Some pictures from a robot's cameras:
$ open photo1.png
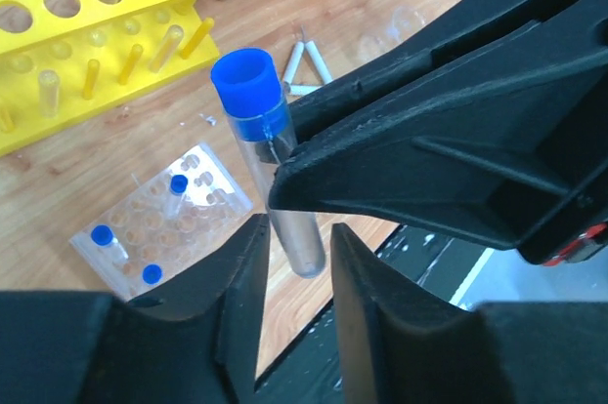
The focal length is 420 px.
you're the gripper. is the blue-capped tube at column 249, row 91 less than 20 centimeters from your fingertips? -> Yes
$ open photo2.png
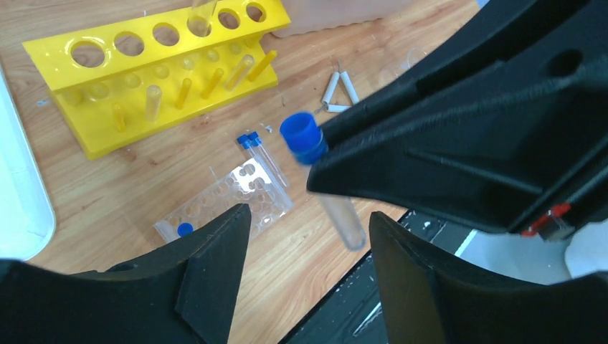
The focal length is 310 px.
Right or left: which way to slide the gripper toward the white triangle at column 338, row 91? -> Right
